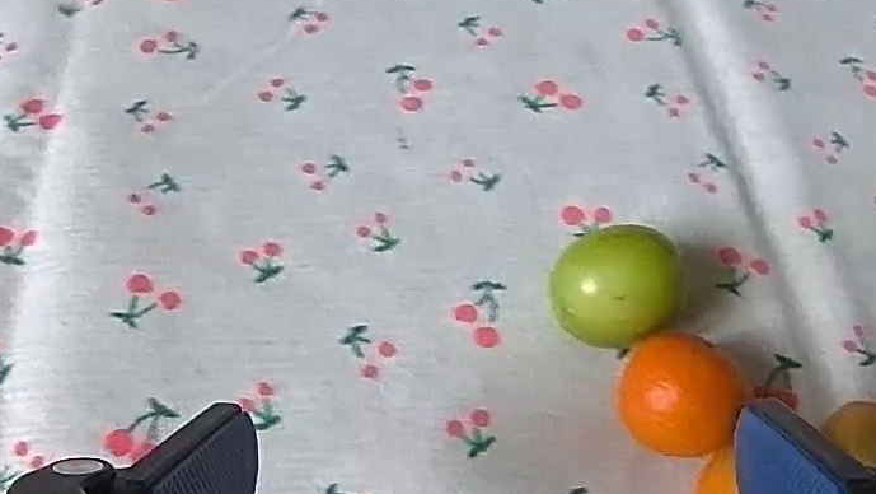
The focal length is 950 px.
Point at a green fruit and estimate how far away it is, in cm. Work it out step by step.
Position in the image: (613, 288)
Edge pixels: (549, 285), (680, 285)
Size in pixels = 680 − 549 = 131 px
Real size ≈ 3.1 cm
Distance from the camera = focal length × real size / size in pixels = 950 × 3.1 / 131 = 22.5 cm
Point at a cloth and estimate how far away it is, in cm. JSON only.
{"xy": [260, 116], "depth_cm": 26.1}
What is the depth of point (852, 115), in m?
0.293
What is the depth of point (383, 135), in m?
0.263
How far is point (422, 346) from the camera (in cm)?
22.4
